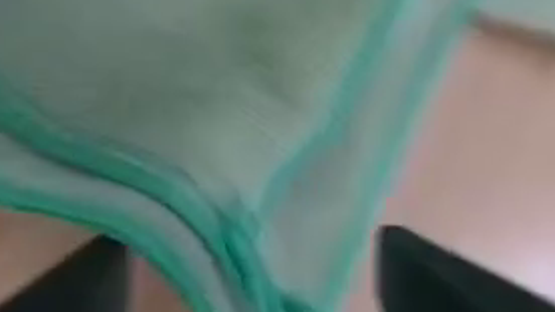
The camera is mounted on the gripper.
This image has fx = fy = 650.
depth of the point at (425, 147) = 20.7 centimeters
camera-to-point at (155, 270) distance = 15.6 centimeters
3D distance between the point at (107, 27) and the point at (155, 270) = 6.1 centimeters
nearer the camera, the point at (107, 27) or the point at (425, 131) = The point at (107, 27)
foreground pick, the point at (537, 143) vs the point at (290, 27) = The point at (290, 27)
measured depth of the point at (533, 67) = 23.7 centimeters
